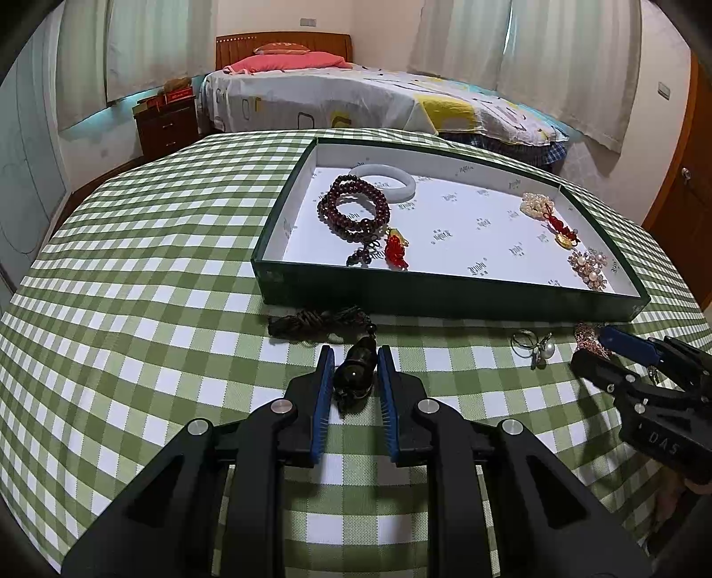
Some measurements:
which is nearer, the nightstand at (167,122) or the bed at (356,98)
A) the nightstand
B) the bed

B)

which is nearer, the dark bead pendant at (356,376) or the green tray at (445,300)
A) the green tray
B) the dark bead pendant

B)

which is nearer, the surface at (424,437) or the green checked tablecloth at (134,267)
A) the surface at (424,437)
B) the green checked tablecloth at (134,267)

A)

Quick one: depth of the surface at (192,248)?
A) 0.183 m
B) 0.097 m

A)

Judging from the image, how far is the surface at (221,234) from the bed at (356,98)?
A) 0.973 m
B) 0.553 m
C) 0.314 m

B)

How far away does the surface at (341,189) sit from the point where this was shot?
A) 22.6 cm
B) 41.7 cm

A)

